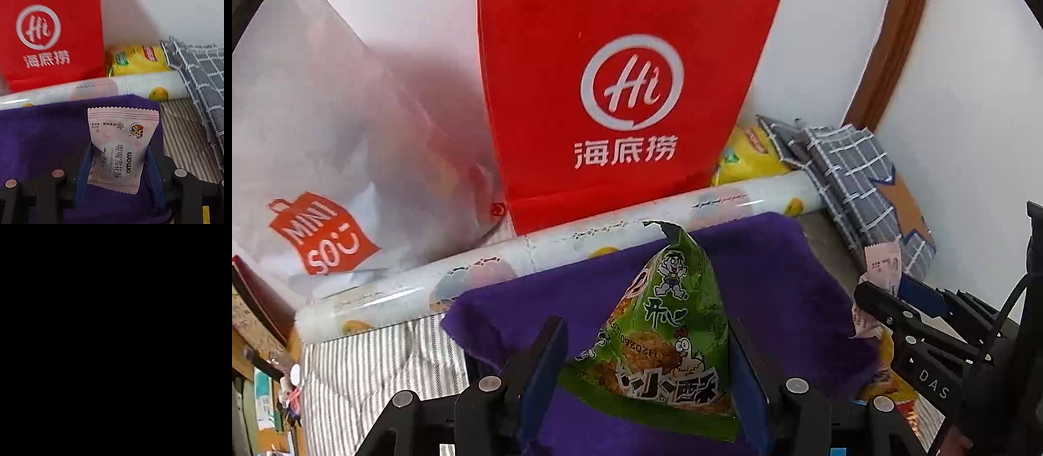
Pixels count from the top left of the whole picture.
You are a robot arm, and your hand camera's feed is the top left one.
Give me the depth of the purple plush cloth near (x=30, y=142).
0.254 m.
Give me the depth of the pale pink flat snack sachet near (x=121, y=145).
0.112 m.
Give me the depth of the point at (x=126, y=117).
0.114 m.
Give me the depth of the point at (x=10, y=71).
0.285 m.
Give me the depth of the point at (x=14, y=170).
0.220 m.
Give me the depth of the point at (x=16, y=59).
0.267 m.
